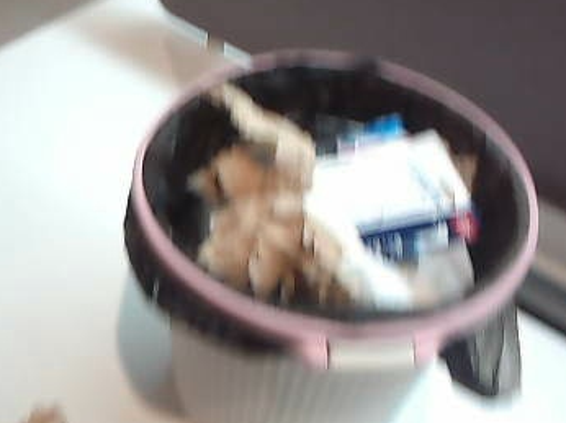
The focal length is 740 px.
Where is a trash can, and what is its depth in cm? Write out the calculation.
Pixel: (290, 387)
Opposite edges: (163, 310), (529, 176)
Size in pixels = √((529 - 163)² + (310 - 176)²) = 390 px
Real size ≈ 24.4 cm
Depth = focal length · real size / size in pixels = 740 · 24.4 / 390 = 46.3 cm
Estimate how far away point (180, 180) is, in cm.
48.8
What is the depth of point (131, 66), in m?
0.971
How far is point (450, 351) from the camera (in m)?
0.404
